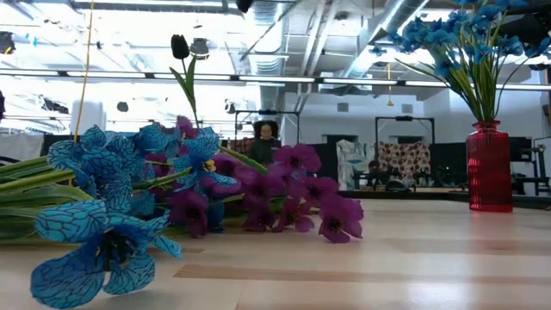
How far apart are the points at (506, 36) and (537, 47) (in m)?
0.066
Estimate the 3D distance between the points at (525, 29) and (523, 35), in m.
0.013
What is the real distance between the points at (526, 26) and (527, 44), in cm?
6.3
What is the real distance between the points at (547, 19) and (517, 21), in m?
0.038
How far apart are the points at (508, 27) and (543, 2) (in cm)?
6.5
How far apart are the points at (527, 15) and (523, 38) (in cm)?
4.2
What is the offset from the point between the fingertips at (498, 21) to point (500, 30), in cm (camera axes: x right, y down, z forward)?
1.8, 0.6, 1.7
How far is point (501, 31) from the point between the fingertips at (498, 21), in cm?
2.6
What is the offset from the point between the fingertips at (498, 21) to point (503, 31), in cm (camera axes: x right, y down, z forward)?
2.1, 0.8, 1.6
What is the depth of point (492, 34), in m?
0.451
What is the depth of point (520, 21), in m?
0.448
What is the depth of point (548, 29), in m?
0.456
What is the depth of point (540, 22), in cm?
44.5
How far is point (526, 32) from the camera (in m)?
0.441
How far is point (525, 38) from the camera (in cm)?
44.3
